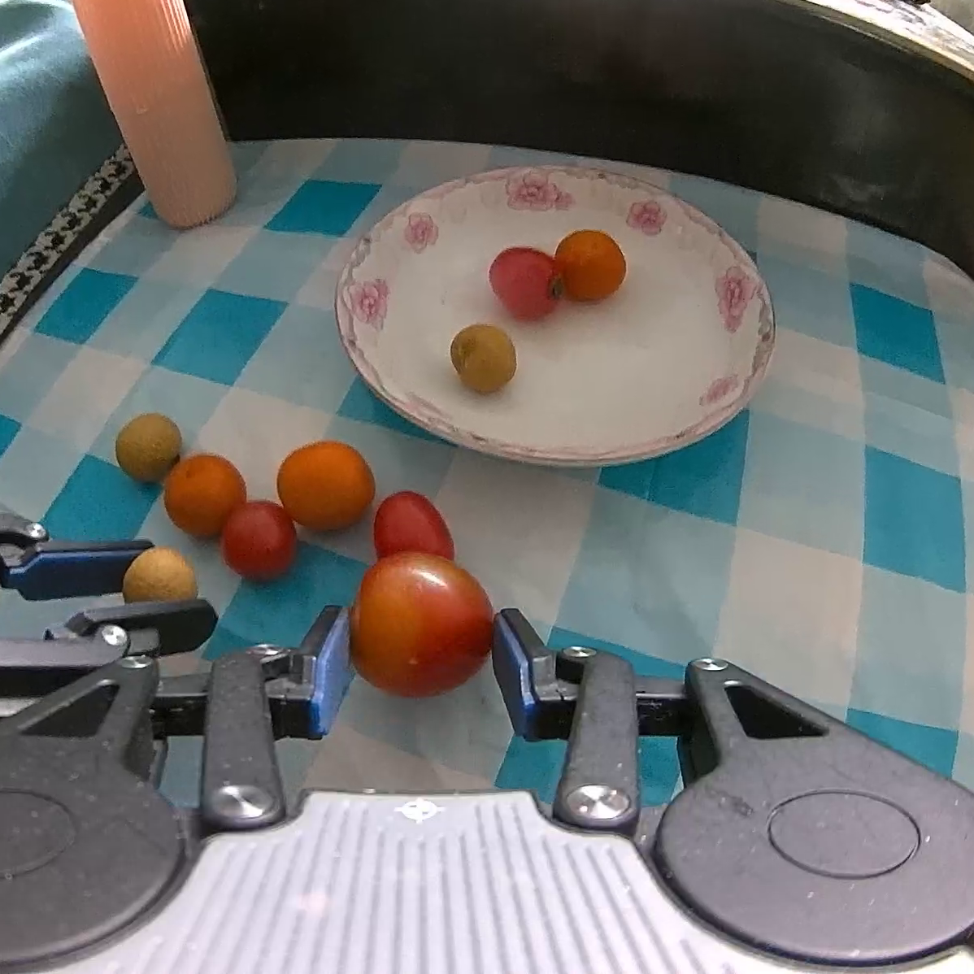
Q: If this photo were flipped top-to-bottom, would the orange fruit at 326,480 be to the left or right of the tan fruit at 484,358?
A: left
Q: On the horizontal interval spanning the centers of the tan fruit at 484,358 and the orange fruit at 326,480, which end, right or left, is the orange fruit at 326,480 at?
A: left
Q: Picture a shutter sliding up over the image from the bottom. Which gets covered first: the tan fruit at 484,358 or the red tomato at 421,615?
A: the red tomato
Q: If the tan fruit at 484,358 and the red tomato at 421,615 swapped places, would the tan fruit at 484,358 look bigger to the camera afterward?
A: yes
